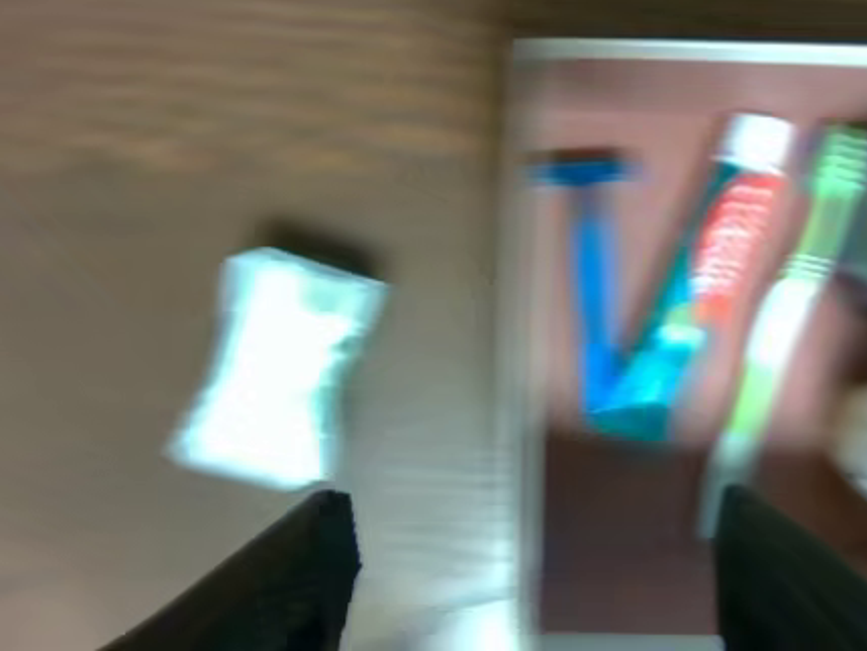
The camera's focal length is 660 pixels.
**The toothpaste tube @ (722, 239), left or right of the fingertips, and how much (centimetres)?**
right: 8.8

**Would a 13 cm advance of the TCP along its approach vector fall short of the toothpaste tube @ (722, 239)? (yes/no)**
yes

